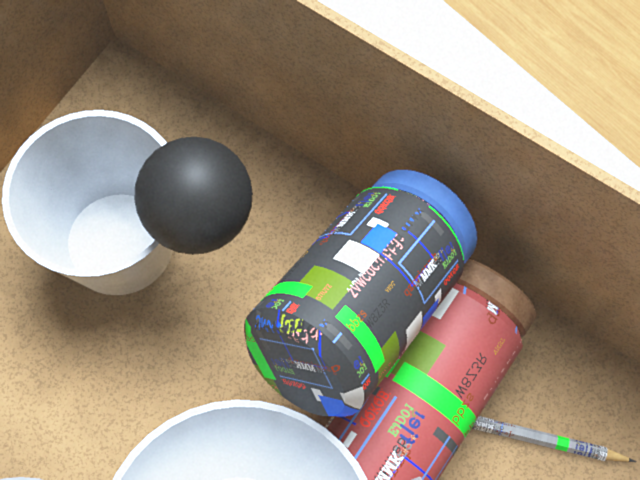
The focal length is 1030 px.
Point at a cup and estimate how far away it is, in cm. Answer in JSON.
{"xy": [85, 201], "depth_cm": 60.2}
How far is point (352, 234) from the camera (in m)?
0.478
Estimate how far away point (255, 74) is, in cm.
56.7
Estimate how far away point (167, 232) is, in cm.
47.9
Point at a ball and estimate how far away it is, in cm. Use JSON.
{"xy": [193, 195], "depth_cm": 47.1}
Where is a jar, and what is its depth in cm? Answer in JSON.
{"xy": [361, 293], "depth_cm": 45.7}
